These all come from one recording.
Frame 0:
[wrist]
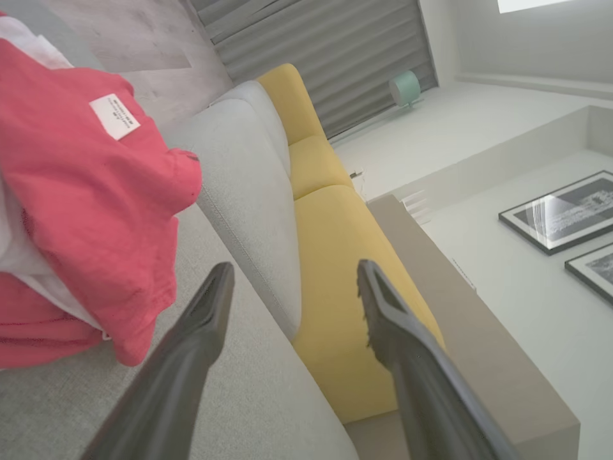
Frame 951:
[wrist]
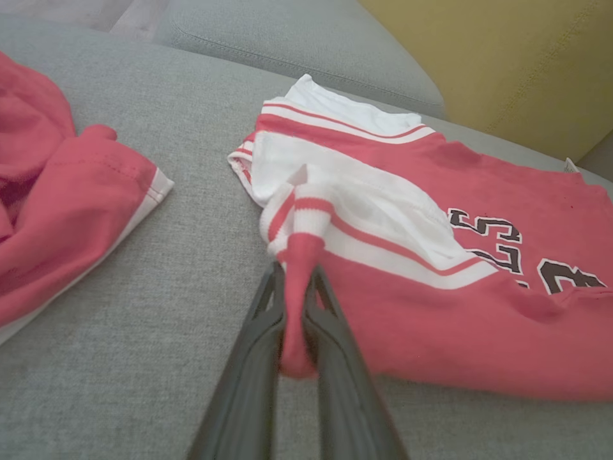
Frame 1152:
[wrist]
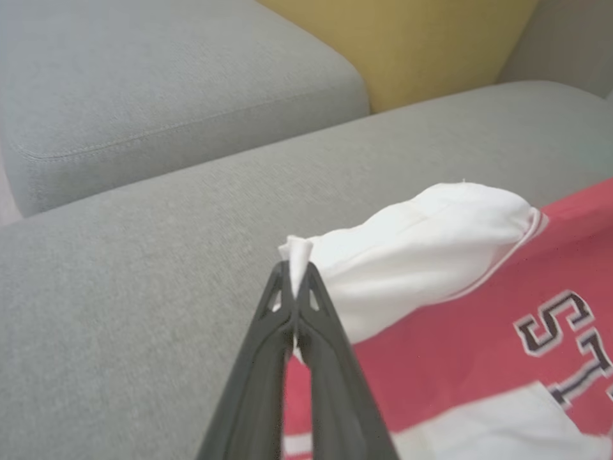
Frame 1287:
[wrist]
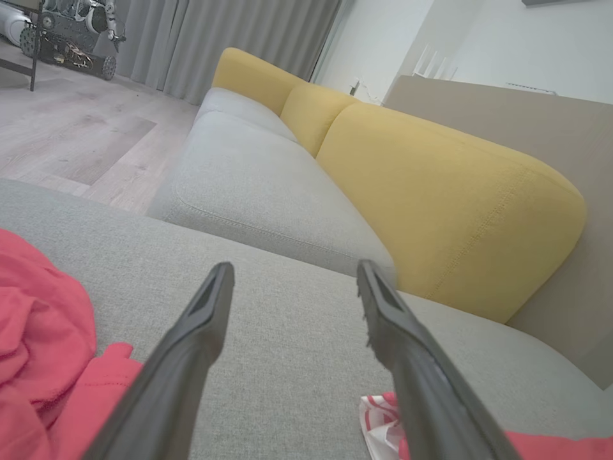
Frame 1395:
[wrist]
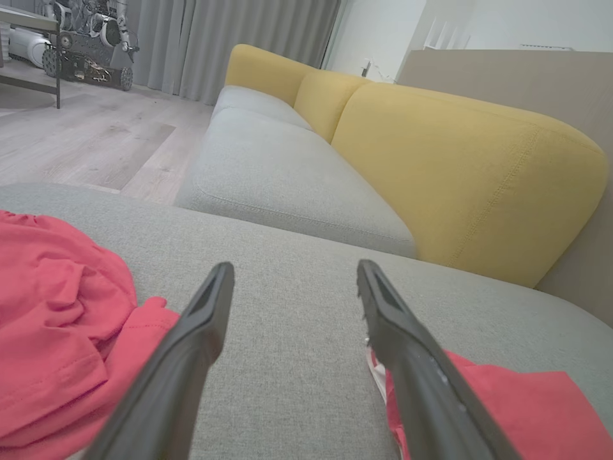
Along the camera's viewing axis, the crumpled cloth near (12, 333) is 0.16 m out.
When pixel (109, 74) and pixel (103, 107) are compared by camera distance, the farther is pixel (109, 74).
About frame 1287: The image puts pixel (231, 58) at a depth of 2.58 m.
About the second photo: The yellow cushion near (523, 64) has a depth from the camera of 0.56 m.
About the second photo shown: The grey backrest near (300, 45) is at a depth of 0.52 m.
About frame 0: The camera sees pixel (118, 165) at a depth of 0.15 m.
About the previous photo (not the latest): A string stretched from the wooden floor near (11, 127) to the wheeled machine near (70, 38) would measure 1.79 m.
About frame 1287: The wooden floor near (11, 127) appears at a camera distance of 1.19 m.
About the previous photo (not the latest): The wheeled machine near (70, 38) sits 2.40 m from the camera.
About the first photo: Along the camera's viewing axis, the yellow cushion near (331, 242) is 1.22 m out.
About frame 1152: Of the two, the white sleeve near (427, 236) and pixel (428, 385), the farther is pixel (428, 385).
